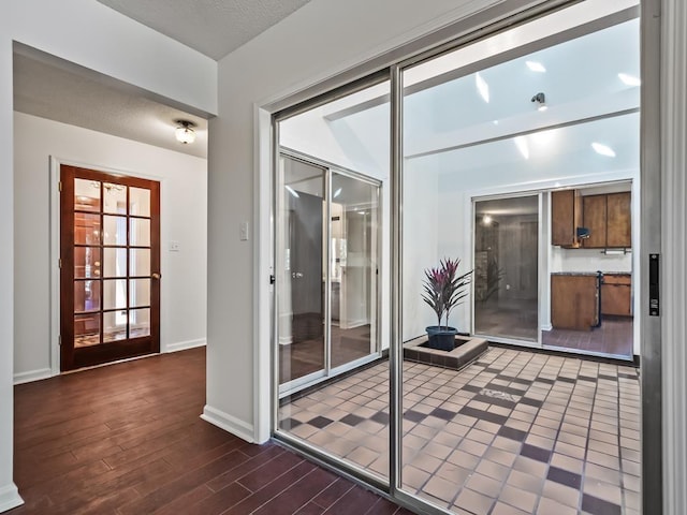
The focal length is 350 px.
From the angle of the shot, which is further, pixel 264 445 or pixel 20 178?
pixel 20 178

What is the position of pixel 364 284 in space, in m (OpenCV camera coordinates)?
(0.21, 0.27, 3.46)

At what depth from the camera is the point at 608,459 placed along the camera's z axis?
1.95m

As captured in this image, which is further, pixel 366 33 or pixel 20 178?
pixel 20 178

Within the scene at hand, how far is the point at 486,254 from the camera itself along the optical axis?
13.5 ft

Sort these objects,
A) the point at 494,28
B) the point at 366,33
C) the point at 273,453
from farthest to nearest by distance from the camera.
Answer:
the point at 273,453 > the point at 366,33 > the point at 494,28

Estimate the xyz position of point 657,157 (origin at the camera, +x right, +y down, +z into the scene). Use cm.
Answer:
(99, -32, 110)

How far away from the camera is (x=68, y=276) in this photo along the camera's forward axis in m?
3.51

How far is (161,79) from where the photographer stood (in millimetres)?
2172

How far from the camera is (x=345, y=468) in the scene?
190cm

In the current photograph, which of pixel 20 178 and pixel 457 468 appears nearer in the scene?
pixel 457 468

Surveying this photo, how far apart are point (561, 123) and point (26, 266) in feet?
16.3

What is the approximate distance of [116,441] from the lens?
219cm

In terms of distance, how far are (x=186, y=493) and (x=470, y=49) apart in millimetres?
2731

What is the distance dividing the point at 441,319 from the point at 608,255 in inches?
64.0

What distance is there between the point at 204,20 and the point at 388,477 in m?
2.76

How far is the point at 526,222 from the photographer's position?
13.8 feet

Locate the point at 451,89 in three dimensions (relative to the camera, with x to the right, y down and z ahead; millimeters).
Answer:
(1002, -1560, 3232)

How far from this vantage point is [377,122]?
2.66 m

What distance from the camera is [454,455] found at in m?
2.06

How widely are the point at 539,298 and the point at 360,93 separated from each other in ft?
10.4

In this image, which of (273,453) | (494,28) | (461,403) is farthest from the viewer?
(461,403)

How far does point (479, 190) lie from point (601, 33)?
232cm
